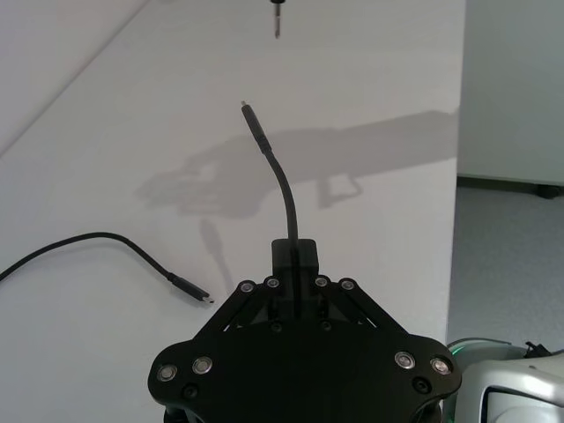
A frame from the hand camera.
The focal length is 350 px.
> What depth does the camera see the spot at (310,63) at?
It's roughly 48.2 cm from the lens.
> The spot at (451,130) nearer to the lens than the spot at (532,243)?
Yep
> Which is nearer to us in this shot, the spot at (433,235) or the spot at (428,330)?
the spot at (428,330)
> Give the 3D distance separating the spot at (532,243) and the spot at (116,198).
Around 143.7 cm.
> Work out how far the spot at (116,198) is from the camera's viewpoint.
Its depth is about 33.6 cm.
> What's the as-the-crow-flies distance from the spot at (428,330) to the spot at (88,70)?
It's about 55.7 cm.
